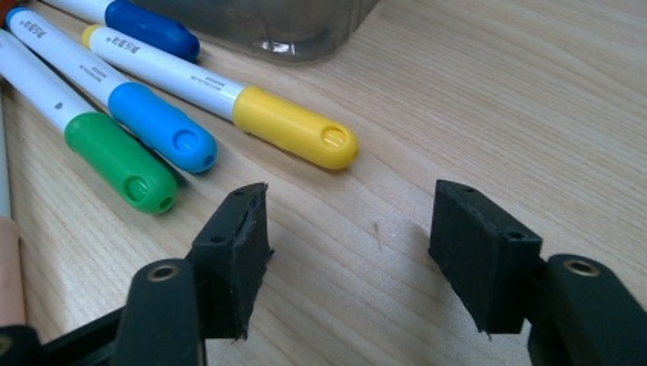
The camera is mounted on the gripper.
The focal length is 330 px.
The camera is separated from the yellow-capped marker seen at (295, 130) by 11.5 centimeters.
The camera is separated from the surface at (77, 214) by 11.6 centimeters.
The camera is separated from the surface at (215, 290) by 6.6 centimeters.
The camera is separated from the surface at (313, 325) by 9.7 centimeters.
